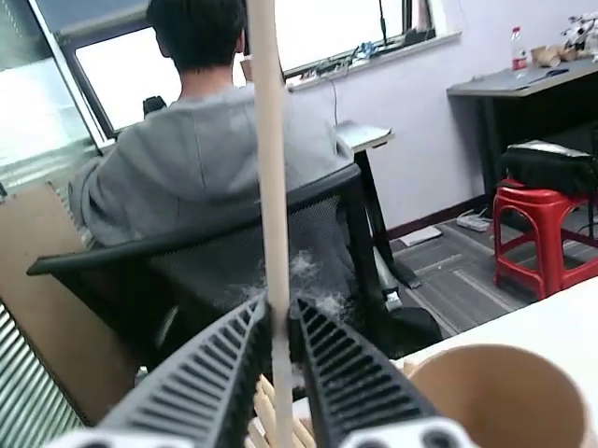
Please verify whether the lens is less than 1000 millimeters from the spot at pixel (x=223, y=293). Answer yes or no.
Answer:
Yes
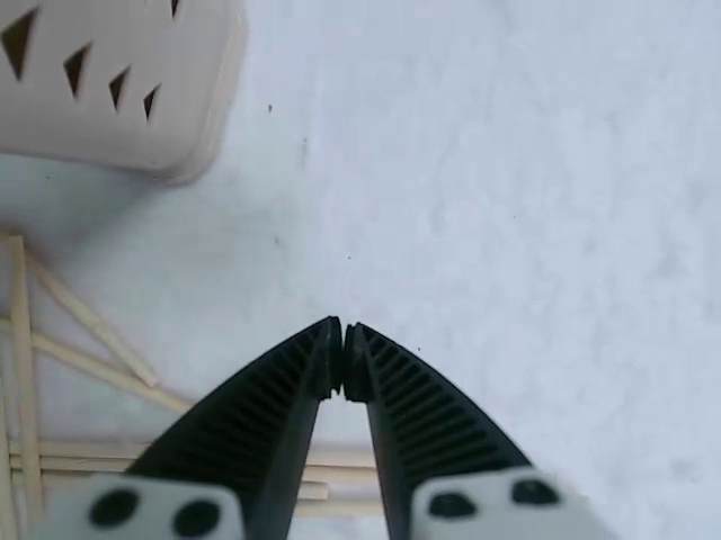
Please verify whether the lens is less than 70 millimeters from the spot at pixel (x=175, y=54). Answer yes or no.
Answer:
No
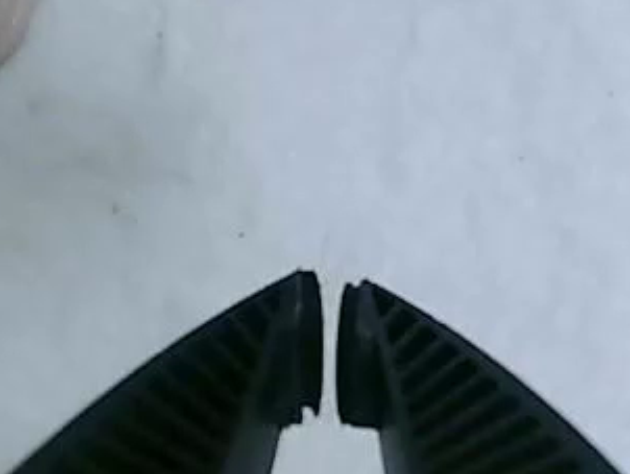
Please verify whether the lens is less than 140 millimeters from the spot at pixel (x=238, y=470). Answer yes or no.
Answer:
Yes
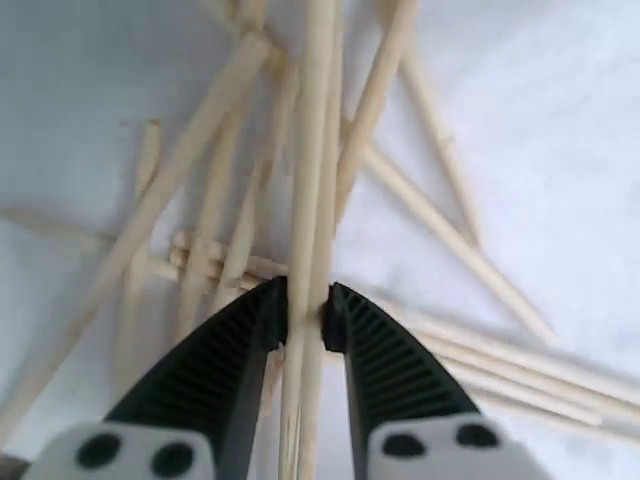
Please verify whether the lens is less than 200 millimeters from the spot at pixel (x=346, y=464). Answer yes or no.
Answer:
Yes
